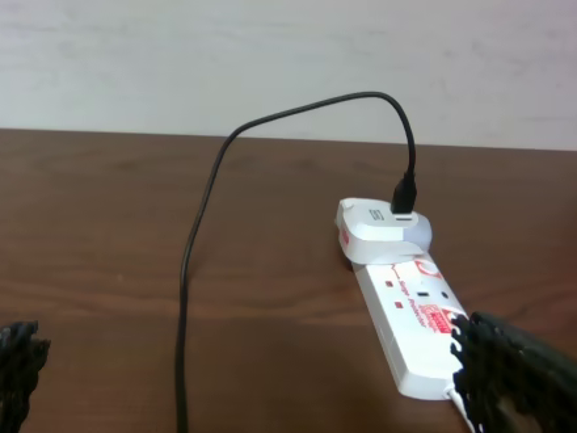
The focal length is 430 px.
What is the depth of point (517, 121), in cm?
61.5
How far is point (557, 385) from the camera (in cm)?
6.4
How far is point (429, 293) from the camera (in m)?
0.320
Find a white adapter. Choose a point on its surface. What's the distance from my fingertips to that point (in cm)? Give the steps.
Where the fingertips would meet: pixel (236, 359), depth ≈ 9.5 cm
White adapter: pixel (415, 305), depth ≈ 30.8 cm
Ahead = object depth - fingertip depth = 30.8 - 9.5 = 21.3 cm
Right of the fingertips ≈ 12.9 cm
Down from the fingertips ≈ 4.0 cm
Distance = √(ahead² + right² + down²) = √(21.3² + 12.9² + 4.0²) = 25.2 cm
